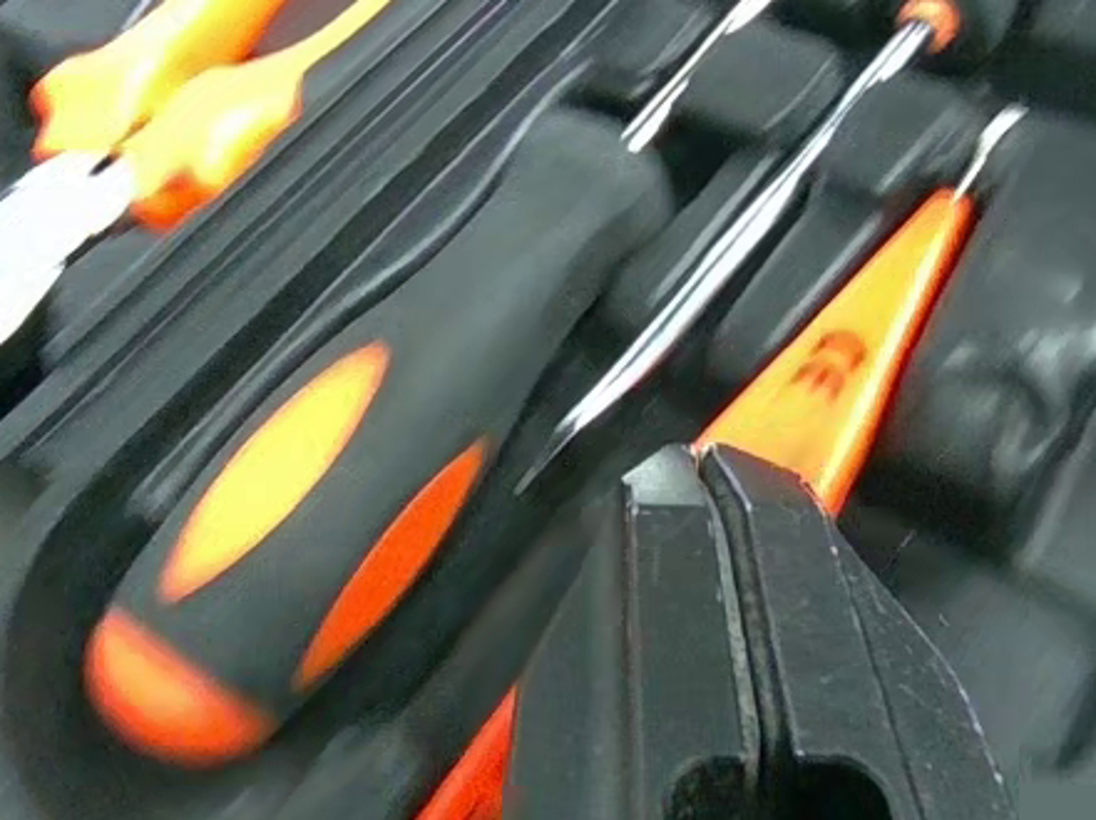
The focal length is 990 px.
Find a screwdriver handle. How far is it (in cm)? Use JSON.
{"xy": [331, 500], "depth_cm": 10.0}
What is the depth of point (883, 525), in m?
0.112
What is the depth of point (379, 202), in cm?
12.3
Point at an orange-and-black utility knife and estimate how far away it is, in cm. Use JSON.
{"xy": [806, 416], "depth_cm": 10.6}
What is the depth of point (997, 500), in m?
0.104
